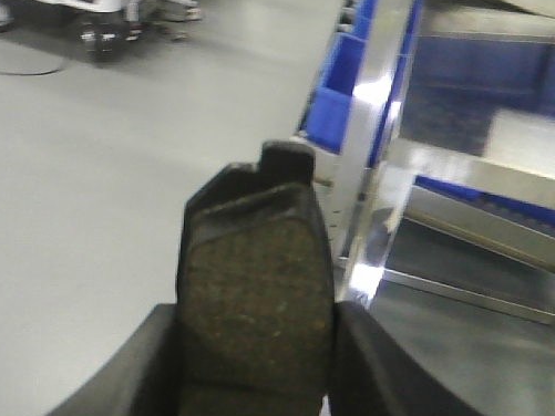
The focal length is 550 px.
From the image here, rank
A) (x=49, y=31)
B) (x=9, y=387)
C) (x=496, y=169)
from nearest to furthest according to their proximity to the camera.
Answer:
(x=496, y=169), (x=9, y=387), (x=49, y=31)

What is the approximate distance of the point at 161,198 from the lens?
1668 mm

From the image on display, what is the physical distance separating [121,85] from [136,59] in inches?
8.93

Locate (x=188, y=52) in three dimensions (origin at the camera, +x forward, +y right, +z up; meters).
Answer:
(2.404, -0.394, 0.692)

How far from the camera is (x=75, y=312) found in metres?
1.320

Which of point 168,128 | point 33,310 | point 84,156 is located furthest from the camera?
point 168,128

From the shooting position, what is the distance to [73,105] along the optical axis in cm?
198.0

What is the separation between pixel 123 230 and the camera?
154.6 centimetres

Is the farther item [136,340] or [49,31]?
[49,31]

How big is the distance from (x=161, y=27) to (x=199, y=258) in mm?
2584

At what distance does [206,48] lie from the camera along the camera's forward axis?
8.047ft

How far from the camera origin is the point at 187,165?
71.17 inches

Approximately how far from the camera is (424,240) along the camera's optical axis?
1646 mm

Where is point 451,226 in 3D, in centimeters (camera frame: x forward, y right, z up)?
(138.1, 43.3, -4.5)

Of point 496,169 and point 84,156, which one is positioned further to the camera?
point 84,156

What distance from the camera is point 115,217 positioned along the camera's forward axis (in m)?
1.581

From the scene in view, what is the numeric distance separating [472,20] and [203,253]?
0.930 meters

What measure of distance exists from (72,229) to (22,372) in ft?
1.484

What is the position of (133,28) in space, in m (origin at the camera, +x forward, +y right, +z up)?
(2.270, -0.605, 0.757)

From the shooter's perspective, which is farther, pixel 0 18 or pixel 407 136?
pixel 0 18

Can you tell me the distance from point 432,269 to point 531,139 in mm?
956

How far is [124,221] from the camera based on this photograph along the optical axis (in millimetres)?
1574

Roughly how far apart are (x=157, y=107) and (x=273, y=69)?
1.957 feet
